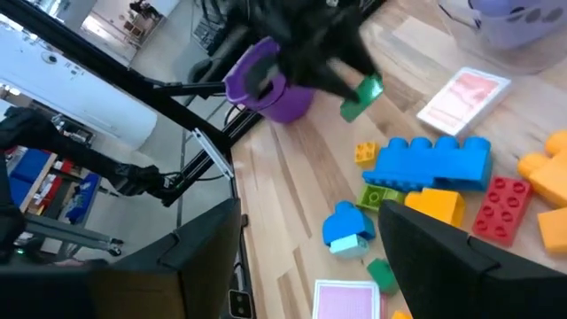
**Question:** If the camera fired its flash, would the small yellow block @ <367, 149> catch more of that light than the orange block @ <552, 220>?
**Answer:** No.

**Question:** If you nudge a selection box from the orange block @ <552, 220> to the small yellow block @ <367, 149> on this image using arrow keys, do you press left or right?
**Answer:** Left.

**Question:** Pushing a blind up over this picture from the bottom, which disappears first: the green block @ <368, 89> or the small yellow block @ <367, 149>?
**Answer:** The small yellow block.

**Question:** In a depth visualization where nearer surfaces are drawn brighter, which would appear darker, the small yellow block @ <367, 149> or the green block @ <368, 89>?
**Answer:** The small yellow block.

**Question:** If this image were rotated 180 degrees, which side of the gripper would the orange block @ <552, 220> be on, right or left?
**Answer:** Left.

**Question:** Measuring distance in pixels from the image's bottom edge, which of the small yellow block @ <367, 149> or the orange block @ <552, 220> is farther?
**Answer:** The small yellow block.

